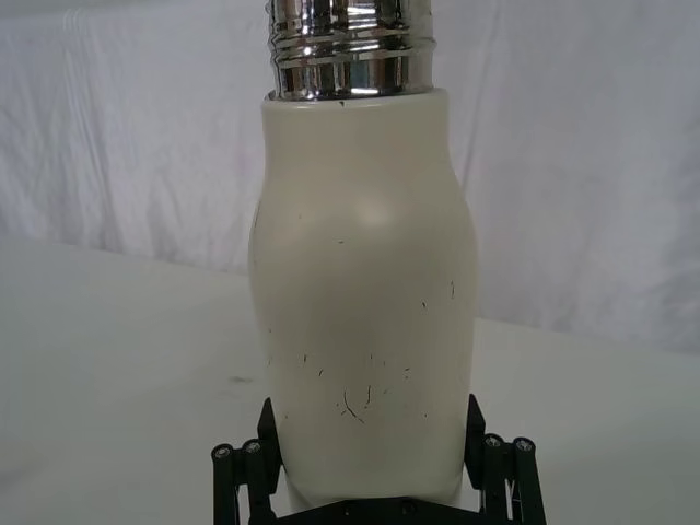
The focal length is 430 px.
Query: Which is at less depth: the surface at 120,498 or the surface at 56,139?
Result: The surface at 120,498
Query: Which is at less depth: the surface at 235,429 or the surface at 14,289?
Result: The surface at 235,429
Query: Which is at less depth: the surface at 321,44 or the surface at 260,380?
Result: The surface at 321,44
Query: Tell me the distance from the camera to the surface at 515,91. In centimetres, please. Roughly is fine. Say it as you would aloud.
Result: Thirty-nine centimetres
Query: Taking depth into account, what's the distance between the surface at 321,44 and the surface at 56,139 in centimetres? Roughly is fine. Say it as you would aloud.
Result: Seventy-one centimetres
